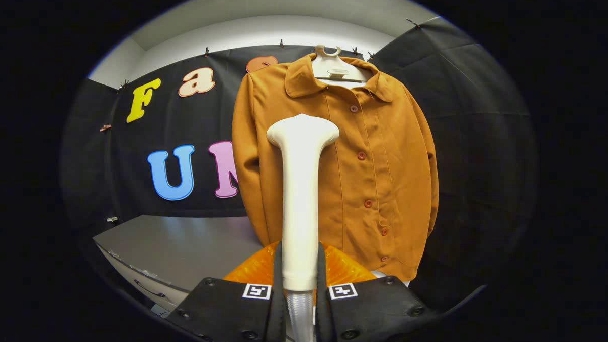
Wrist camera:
- sensor-to-white garment steamer near [300, 198] distance: 14 cm
- sensor-to-orange-brown shirt near [379, 157] distance: 29 cm
- sensor-to-spot at [345, 103] distance: 28 cm
- sensor-to-spot at [422, 263] distance: 54 cm
- sensor-to-spot at [374, 148] distance: 29 cm
